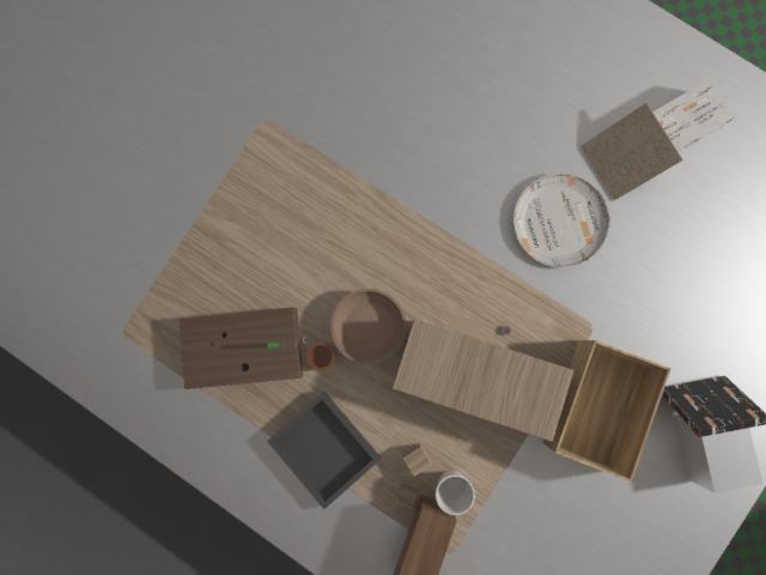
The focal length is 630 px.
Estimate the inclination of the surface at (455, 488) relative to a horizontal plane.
0 deg
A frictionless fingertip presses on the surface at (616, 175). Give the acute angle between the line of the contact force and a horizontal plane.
57 deg
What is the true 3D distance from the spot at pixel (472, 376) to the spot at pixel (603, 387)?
21 cm
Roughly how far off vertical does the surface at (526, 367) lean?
90 deg
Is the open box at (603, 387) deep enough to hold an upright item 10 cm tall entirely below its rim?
No
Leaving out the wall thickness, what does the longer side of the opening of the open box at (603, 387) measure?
15 cm
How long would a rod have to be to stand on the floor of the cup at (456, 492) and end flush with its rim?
5 cm
